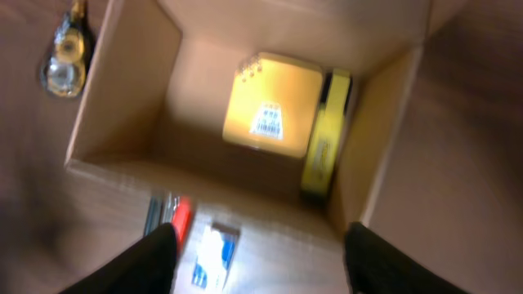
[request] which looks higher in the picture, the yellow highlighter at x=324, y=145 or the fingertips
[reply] The yellow highlighter at x=324, y=145.
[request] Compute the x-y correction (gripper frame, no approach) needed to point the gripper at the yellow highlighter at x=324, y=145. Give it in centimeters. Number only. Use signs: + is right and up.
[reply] 5.8, -2.9
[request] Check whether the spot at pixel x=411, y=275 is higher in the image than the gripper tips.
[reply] Nope.
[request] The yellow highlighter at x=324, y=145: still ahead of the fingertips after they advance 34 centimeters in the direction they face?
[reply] Nope.
